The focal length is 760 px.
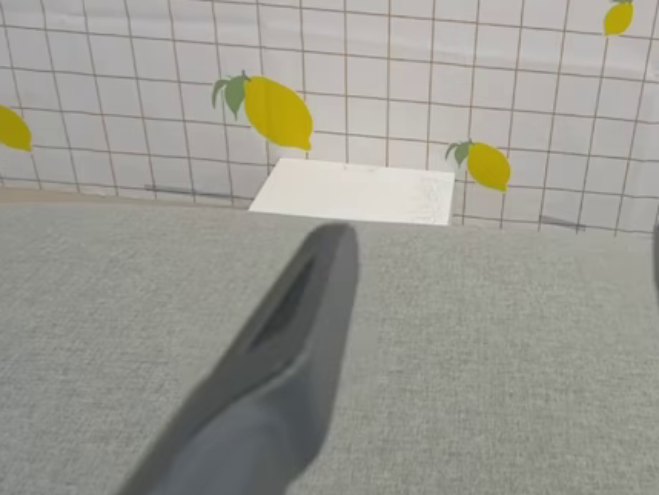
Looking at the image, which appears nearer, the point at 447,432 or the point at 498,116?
the point at 447,432

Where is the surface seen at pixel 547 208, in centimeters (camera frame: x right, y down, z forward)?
(27.0, -4.9, 90.3)

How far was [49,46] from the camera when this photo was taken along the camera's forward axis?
92.6 centimetres

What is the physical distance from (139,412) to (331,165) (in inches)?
26.23

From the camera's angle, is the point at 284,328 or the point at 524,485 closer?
the point at 284,328

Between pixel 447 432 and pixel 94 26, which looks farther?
pixel 94 26

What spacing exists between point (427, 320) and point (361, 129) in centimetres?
59.8

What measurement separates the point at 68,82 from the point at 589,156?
62.7 centimetres

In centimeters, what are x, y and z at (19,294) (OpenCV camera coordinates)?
(-13.6, 2.0, 36.8)

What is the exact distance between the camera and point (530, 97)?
0.831 metres

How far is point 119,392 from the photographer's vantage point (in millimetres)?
303

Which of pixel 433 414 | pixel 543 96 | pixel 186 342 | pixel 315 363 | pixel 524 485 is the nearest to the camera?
pixel 315 363

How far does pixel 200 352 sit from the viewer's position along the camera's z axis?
1.046 ft

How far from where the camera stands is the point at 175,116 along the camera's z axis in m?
0.943

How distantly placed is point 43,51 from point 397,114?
41.7 centimetres

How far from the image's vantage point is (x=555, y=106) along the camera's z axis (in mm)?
831

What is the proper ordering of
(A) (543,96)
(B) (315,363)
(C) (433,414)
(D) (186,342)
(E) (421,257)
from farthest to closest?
(A) (543,96) > (E) (421,257) > (D) (186,342) > (C) (433,414) > (B) (315,363)

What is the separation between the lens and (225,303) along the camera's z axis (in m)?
0.347

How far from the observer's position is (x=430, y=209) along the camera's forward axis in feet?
2.715

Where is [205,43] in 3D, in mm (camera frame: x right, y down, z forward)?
(-139, -235, 881)

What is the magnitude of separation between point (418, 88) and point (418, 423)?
0.635m

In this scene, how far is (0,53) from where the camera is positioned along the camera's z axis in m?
0.945

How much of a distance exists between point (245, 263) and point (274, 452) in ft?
0.983
